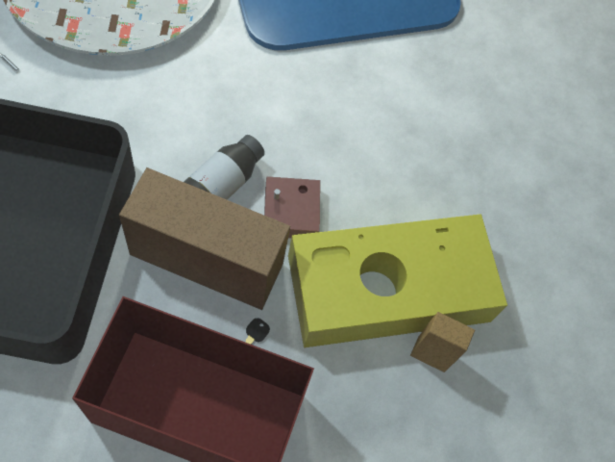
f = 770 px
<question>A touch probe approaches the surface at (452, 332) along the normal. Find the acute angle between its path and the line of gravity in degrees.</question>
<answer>about 0 deg</answer>
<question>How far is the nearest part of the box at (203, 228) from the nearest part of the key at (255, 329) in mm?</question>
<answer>about 10mm</answer>
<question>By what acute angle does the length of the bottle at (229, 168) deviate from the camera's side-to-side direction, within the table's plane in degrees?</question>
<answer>about 49 deg</answer>
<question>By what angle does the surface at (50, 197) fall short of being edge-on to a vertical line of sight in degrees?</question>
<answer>about 90 deg</answer>
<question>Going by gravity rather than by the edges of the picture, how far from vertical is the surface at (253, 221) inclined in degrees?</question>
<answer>about 90 deg</answer>
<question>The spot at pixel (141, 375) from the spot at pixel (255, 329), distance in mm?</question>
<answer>about 119mm</answer>
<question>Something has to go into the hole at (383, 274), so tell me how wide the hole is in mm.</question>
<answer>about 47mm</answer>
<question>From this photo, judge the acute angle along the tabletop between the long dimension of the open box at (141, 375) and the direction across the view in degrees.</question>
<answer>about 20 deg</answer>
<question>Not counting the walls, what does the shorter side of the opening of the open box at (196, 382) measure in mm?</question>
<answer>about 93mm</answer>
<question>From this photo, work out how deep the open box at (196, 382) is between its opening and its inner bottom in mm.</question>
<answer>about 101mm</answer>
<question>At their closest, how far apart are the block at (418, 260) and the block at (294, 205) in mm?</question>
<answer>about 14mm</answer>
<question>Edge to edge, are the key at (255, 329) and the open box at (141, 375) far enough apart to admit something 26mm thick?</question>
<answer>no</answer>
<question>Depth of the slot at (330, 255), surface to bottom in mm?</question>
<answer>about 4mm</answer>
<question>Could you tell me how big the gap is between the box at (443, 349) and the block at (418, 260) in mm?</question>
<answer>about 5mm</answer>
